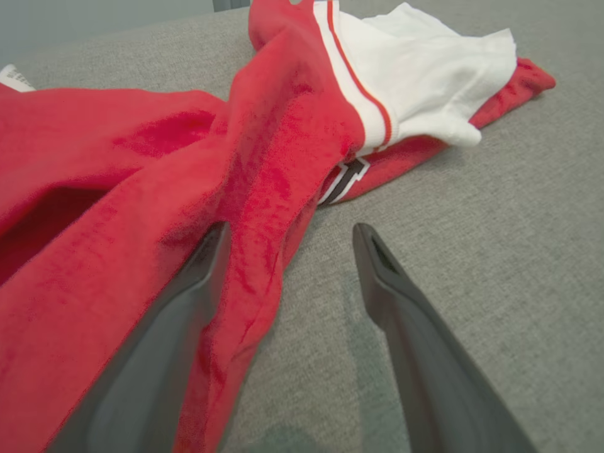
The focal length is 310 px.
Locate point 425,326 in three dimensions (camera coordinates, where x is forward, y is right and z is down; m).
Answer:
(0.070, 0.027, 0.022)

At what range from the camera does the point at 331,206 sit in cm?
14.5

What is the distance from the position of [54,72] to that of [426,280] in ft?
0.918

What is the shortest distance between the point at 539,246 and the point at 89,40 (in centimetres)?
34.9

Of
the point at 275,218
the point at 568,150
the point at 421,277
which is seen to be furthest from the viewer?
the point at 568,150

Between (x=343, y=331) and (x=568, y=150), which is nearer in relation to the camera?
(x=343, y=331)

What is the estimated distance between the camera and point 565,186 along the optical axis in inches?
6.53

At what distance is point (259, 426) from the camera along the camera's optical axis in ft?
0.330

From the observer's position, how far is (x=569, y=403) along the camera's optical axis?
11.5 cm

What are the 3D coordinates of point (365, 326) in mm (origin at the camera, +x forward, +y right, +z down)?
(119, 24, 38)

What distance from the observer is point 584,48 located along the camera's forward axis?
0.260 metres

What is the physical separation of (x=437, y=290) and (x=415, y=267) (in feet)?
0.040

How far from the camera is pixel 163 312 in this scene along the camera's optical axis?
0.069 m

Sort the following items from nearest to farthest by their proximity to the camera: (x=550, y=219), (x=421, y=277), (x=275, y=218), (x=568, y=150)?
(x=275, y=218) → (x=421, y=277) → (x=550, y=219) → (x=568, y=150)

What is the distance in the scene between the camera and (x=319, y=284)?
0.412 feet

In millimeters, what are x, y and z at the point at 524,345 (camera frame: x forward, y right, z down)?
(122, 84, 45)

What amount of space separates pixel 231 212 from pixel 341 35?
15.1 cm

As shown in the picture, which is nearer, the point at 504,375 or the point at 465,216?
the point at 504,375

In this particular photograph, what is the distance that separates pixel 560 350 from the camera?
0.123 meters

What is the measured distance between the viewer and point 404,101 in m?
0.144

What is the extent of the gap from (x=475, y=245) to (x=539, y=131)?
0.101 metres

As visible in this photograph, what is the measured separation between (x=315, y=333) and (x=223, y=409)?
0.040 m
